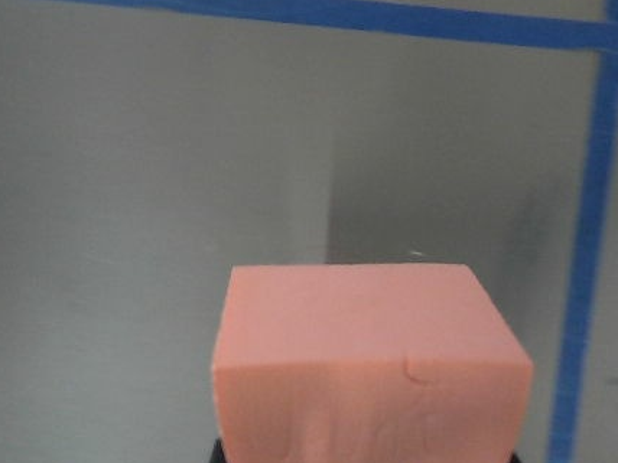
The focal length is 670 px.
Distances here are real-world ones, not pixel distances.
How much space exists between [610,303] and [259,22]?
155 mm

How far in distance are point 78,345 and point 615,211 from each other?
192 millimetres

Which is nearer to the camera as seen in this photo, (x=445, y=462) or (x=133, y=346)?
(x=445, y=462)

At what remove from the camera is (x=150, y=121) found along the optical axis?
224mm

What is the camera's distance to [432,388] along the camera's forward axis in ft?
0.40

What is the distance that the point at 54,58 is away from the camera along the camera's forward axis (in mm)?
221

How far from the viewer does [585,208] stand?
230 mm

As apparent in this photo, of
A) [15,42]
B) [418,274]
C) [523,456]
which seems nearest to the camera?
[418,274]

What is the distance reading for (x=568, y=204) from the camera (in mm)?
230

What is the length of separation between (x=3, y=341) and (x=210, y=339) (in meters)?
0.07

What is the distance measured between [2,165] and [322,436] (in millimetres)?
159

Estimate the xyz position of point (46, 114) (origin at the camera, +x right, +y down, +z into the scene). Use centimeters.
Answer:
(-8.7, -3.9, 22.4)

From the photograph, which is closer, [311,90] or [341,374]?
[341,374]

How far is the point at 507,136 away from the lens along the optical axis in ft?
0.74

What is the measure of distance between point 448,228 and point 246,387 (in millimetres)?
128

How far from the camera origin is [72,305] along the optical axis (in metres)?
0.23

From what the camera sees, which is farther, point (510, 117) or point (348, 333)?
point (510, 117)

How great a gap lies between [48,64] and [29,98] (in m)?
0.01

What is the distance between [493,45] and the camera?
0.22 m

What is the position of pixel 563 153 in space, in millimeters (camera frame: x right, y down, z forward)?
(86, -26, 228)

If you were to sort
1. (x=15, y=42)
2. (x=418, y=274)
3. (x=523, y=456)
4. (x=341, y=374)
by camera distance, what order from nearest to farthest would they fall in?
1. (x=341, y=374)
2. (x=418, y=274)
3. (x=15, y=42)
4. (x=523, y=456)

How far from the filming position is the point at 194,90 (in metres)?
0.22

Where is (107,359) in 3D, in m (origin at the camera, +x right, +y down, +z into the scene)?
(-0.071, 0.045, 0.235)
